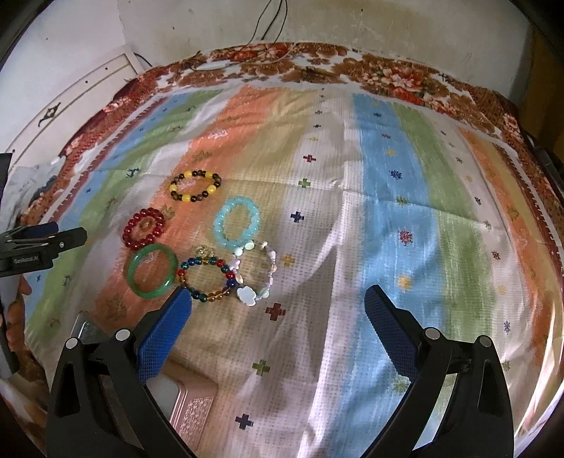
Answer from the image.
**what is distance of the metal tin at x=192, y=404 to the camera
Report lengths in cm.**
Roughly 11.0cm.

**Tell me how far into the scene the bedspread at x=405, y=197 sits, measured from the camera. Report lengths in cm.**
Roughly 27.4cm.

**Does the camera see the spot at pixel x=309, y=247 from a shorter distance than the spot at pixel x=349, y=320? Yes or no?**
No.

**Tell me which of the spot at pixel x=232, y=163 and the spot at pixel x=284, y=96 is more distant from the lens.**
The spot at pixel x=284, y=96.

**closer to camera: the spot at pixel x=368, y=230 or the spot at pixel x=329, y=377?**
The spot at pixel x=329, y=377.

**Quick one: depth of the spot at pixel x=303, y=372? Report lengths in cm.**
Roughly 16.1cm.

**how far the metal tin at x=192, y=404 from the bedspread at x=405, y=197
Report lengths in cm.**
Roughly 34.3cm.

